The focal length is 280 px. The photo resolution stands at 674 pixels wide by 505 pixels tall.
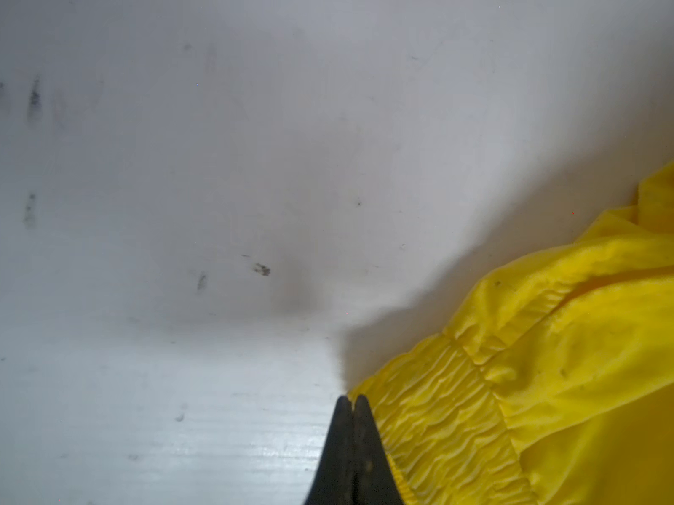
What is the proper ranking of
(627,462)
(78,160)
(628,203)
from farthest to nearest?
(628,203), (627,462), (78,160)

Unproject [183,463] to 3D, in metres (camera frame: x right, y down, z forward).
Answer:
(-0.062, 0.081, 0.122)

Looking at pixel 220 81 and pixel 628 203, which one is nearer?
pixel 220 81

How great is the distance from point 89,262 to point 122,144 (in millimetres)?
43

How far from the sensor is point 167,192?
0.368ft

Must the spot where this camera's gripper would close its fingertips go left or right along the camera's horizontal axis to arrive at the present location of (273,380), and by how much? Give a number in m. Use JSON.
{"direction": "left", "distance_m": 0.031}

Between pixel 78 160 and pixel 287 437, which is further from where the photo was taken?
pixel 287 437

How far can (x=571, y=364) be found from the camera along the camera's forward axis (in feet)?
0.395

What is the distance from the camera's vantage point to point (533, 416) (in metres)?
0.125

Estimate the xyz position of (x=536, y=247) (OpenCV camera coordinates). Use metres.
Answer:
(0.101, -0.002, 0.139)

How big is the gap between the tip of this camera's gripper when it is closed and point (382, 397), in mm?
33

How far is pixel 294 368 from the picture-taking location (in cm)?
12.7

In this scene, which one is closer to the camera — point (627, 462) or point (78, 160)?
point (78, 160)

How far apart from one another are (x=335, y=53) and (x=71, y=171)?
0.110 meters

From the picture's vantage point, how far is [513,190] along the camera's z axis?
0.446 feet

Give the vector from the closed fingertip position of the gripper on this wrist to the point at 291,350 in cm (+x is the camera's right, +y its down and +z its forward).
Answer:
(-2.3, -0.9, 3.1)

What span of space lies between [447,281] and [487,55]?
0.103 metres

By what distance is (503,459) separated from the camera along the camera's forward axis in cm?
12.3

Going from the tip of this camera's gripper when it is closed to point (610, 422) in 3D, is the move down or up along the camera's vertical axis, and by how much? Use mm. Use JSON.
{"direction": "down", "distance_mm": 27}

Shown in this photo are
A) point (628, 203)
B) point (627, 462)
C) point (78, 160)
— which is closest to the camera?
point (78, 160)

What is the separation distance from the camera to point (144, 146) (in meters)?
0.110

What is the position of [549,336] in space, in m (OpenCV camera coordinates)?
(0.092, 0.034, 0.120)

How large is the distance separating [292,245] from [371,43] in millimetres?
90

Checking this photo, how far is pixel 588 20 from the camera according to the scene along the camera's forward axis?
13.8 cm

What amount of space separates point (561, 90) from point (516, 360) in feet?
0.420

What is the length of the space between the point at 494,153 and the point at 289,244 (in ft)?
0.348

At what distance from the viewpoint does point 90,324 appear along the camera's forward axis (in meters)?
0.111
